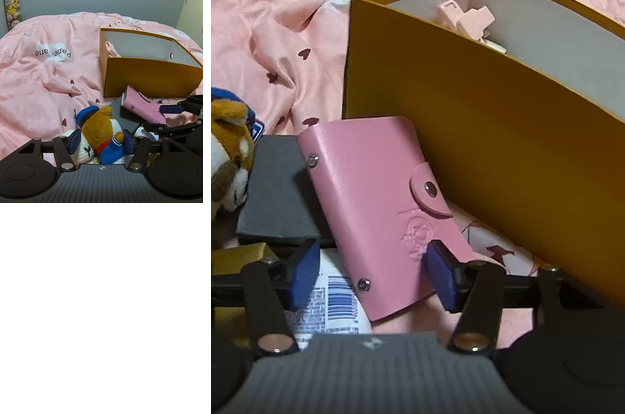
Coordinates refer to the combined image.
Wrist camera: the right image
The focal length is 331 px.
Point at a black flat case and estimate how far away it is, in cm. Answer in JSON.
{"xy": [280, 197], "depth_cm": 18.1}
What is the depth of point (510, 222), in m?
0.20
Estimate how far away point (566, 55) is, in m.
0.29
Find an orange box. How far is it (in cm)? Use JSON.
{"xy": [535, 153], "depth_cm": 16.0}
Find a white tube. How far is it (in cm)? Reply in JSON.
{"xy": [331, 299], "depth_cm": 14.8}
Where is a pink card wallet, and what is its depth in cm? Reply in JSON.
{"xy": [379, 197], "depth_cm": 17.0}
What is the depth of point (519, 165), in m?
0.17
